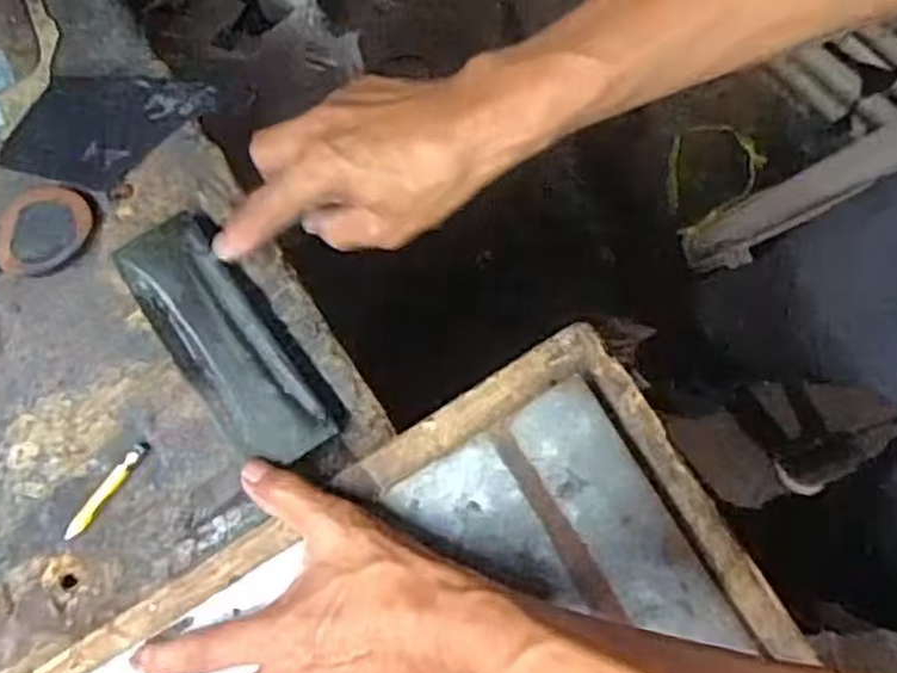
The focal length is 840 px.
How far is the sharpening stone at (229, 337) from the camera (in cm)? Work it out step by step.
Edge pixels: (150, 228), (307, 456)
Actual size ≈ 14.8 cm
Size in pixels = sqrt((307 - 150)^2 + (456 - 228)^2) = 277 px
Distance = focal length * actual size / size in pixels = 840 * 14.8 / 277 = 44.9 cm
